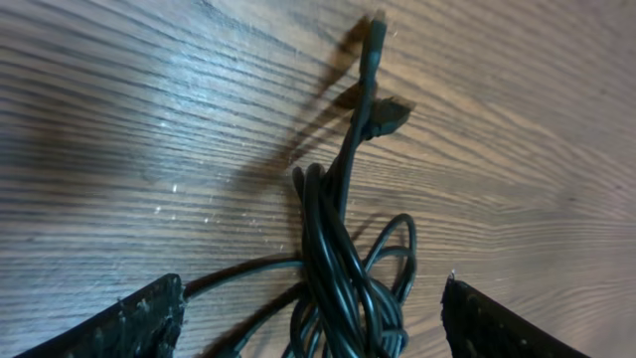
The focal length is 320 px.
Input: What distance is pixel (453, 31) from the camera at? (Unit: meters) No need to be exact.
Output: about 0.20 m
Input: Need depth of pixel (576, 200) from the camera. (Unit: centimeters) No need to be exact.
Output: about 35 cm
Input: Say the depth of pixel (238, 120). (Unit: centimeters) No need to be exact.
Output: about 14 cm
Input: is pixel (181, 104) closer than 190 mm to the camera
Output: yes
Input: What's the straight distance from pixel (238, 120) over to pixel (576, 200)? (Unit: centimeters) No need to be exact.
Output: about 38 cm
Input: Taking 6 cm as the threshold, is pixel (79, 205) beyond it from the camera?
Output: yes
